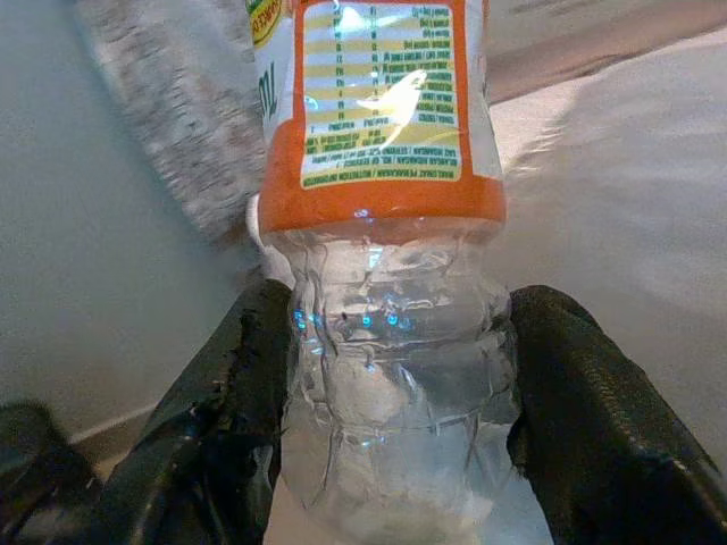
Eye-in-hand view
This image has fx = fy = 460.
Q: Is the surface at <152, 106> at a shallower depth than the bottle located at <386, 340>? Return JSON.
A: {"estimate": false}
